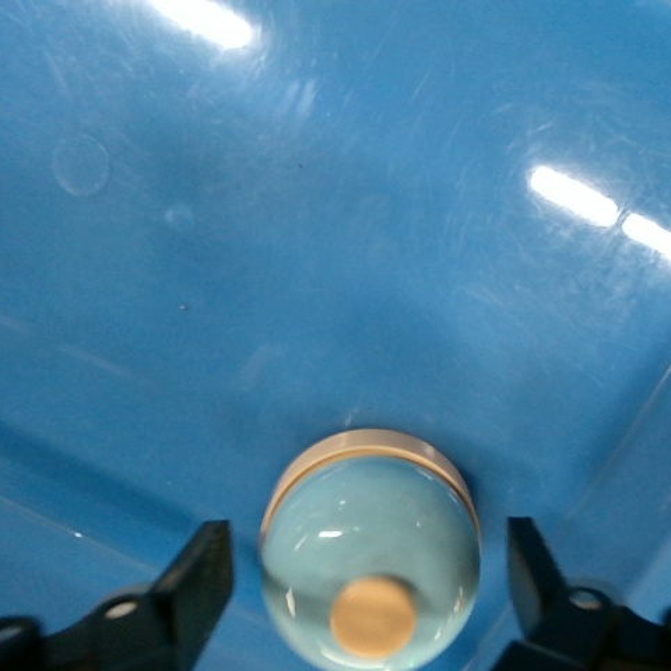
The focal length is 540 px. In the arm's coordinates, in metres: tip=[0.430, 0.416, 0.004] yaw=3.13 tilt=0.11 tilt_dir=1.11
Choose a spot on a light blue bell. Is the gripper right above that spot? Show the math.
Light blue bell: at (369, 561)
Where the gripper would land: (368, 534)
Gap right in the picture ≈ 0.004 m
Gap up in the picture ≈ 0.013 m (measured in the arm's xy plane; from this camera angle, the point appears below the landing spot)
Picture right, in the arm's axes = (cos(yaw), sin(yaw)) = (cos(3.13), sin(3.13)) = (-1.000, 0.012)
Picture up, in the arm's axes = (-sin(yaw), cos(yaw)) = (-0.012, -1.000)
Move = gap right × picture right + gap up × picture up = 0.004 × (-1.000, 0.012) + 0.013 × (-0.012, -1.000) = (-0.004, -0.013) m
New position = tip + move = (0.430, 0.416) + (-0.004, -0.013) = (0.426, 0.403) m
Length of the move = √((-0.004)² + (-0.013)²) = 0.014 m
Lined up (within 0.02 m)? 0.014 < 0.02, so yes
